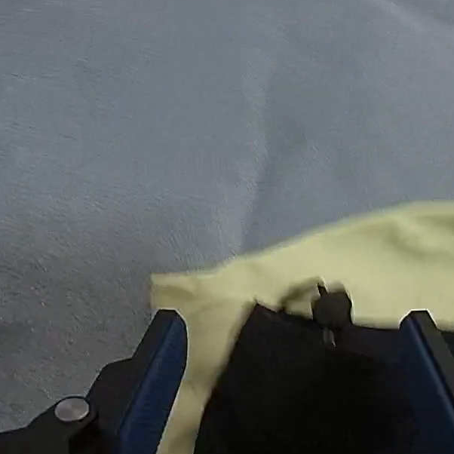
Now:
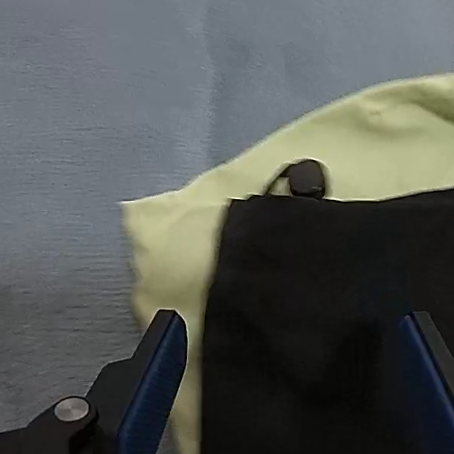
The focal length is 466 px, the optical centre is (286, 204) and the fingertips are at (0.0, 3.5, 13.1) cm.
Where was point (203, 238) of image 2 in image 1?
[221, 331]
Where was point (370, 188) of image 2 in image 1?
[388, 309]
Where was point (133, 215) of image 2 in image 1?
[158, 294]
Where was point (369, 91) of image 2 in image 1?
[411, 209]
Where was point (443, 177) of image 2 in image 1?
out of view
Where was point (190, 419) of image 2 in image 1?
out of view
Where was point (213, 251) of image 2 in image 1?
[228, 346]
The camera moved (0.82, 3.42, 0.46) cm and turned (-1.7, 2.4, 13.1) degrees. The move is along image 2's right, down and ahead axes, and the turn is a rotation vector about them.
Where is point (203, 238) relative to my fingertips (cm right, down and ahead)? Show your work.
In image 1: (221, 331)
Lens distortion: small
Corrected for the turn = (221, 331) rotated by (1.7, -2.4, -13.1) degrees = (231, 331)
Shift in y = 331 − 238 = 93 px
Pixels from centre = 331 − 204 = 127 px
Depth = (focal length × move down − pixels from centre × move ahead) ÷ shift = (466 × 3.42 − 127 × 0.46) ÷ 93 = (1593.72 − 58.42) ÷ 93 = 1535.3 ÷ 93 = 16.5 cm
Right of the camera = (x − centre x) × depth ÷ focal length = (203 − 286) × 16.5 ÷ 466 = -2.9 cm
Down from the camera = (y − centre y) × depth ÷ focal length = (238 − 204) × 16.5 ÷ 466 = 1.2 cm
Offset = (right, down, depth) − fingertips = (-2.9, 1.2, 16.5) − (0.0, 3.5, 13.1) = (-2.9, -2.3, 3.4) cm
Between the fingers? no
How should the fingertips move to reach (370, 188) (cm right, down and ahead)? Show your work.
In image 1: (388, 309)
Lens distortion: small
Corrected for the turn = (388, 309) rotated by (1.7, -2.4, -13.1) degrees = (387, 271)
Shift in y = 271 − 188 = 83 px
Pixels from centre = 271 − 204 = 67 px
Depth = (focal length × move down − pixels from centre × move ahead) ÷ shift = (466 × 3.42 − 67 × 0.46) ÷ 83 = (1593.72 − 30.82) ÷ 83 = 1562.9 ÷ 83 = 18.8 cm
Right of the camera = (x − centre x) × depth ÷ focal length = (370 − 286) × 18.8 ÷ 466 = 3.4 cm
Down from the camera = (y − centre y) × depth ÷ focal length = (188 − 204) × 18.8 ÷ 466 = -0.6 cm
Offset = (right, down, depth) − fingertips = (3.4, -0.6, 18.8) − (0.0, 3.5, 13.1) = (3.4, -4.1, 5.7) cm
Between the fingers? no
